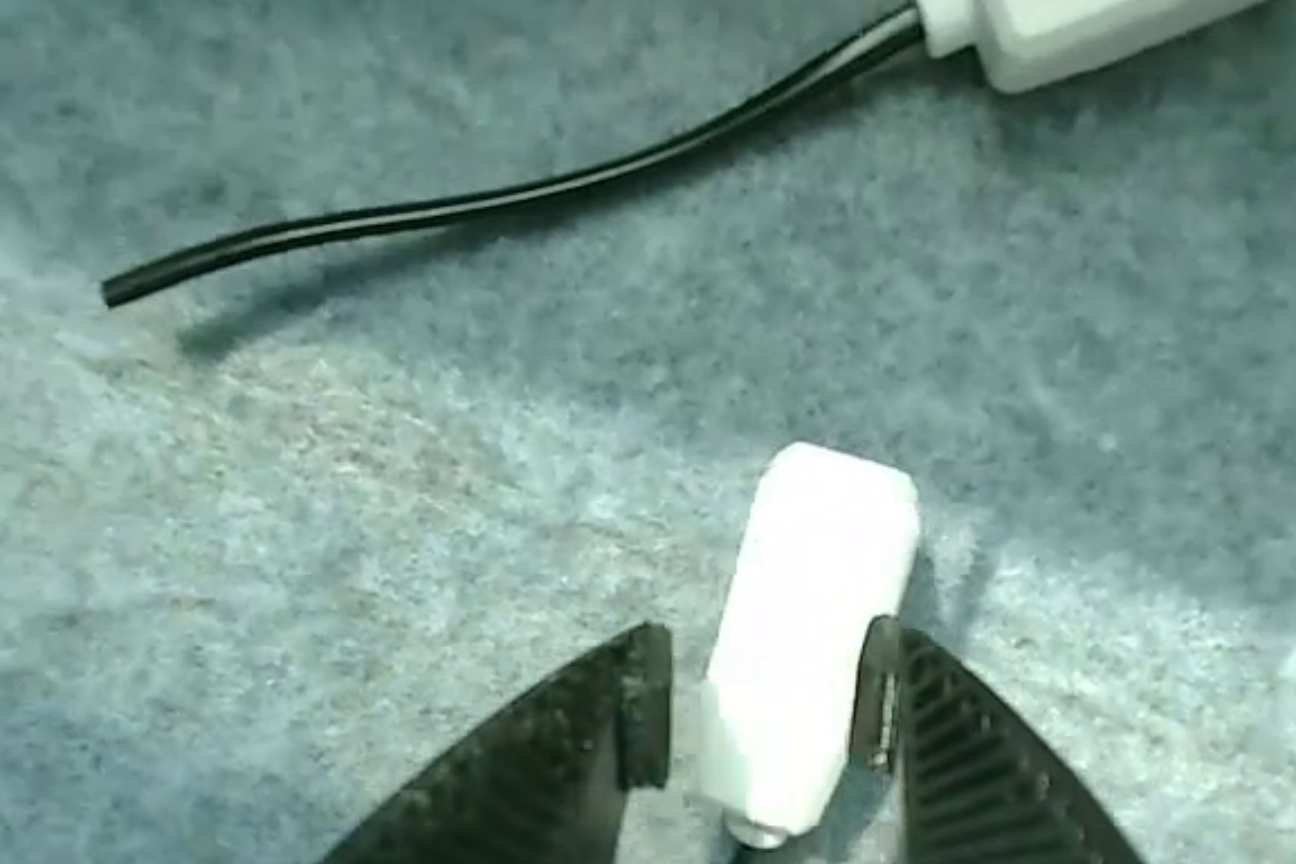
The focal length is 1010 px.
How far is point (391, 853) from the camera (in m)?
0.09
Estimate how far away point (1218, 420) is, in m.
0.15
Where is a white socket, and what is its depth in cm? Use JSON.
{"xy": [816, 568], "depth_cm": 13.3}
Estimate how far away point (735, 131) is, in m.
0.15
